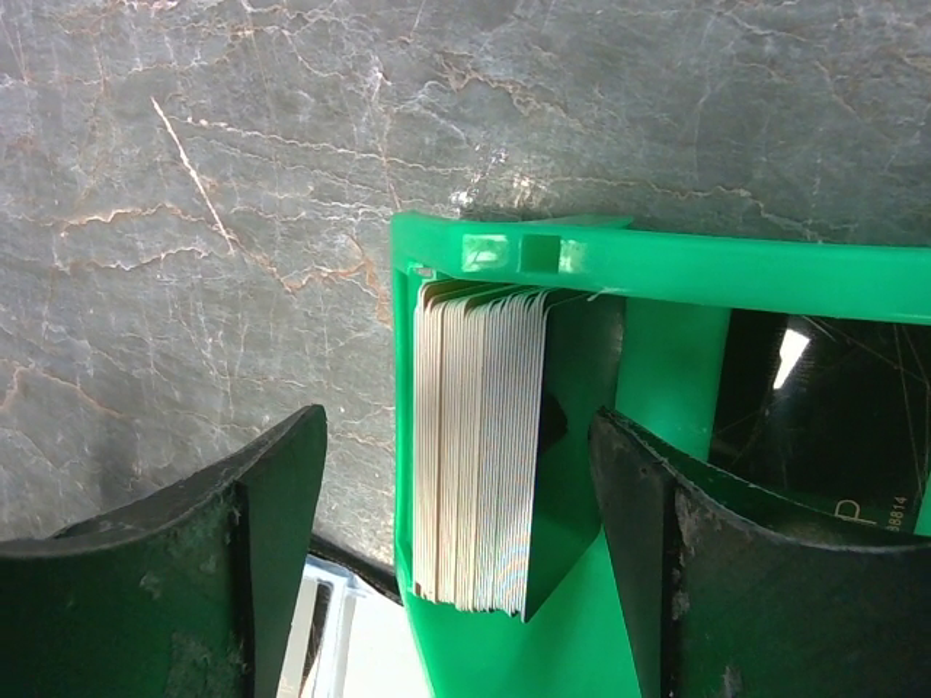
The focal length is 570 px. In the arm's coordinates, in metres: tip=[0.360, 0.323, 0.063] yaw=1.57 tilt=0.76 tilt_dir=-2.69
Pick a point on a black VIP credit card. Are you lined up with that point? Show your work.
Black VIP credit card: pixel (822, 418)
Where the gripper would land if lowered straight down: (454, 418)
Offset right in the image ≈ 0.092 m
Offset up in the image ≈ -0.004 m
Image right, in the arm's axes = (cos(yaw), sin(yaw)) = (cos(1.57), sin(1.57)) = (0.001, 1.000)
Image up, in the arm's axes = (-sin(yaw), cos(yaw)) = (-1.000, 0.001)
Move = offset right × image right + offset up × image up = 0.092 × (0.001, 1.000) + (-0.004) × (-1.000, 0.001) = (0.004, 0.092) m
Goal = tip + move = (0.360, 0.323) + (0.004, 0.092) = (0.364, 0.415) m
Distance to move = √(0.004² + 0.092²) = 0.092 m
Lined up (within 0.02 m)? 0.092 ≥ 0.02, so no
